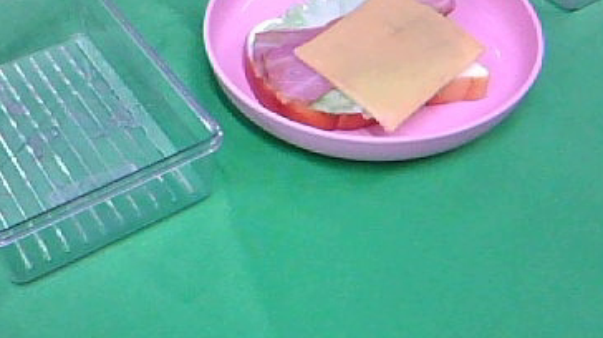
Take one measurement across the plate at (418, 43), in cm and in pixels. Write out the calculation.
Physical size ≈ 21.0 cm
Edges: (204, 43), (544, 43)
Size in the image = 544 - 204 = 340 px
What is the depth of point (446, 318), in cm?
41.4
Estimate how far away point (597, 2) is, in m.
0.578
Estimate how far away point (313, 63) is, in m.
0.495
